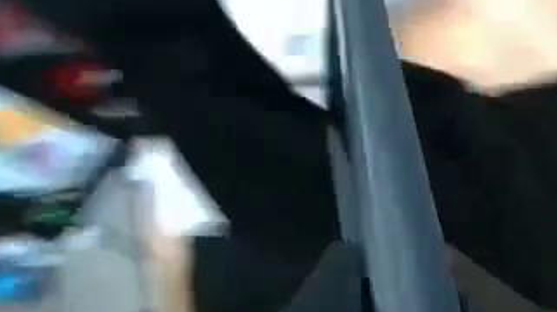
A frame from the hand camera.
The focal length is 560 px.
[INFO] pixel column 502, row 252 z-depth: 33 cm
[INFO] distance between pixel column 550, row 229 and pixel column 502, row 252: 3 cm
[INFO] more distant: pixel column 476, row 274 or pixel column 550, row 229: Pixel column 550, row 229
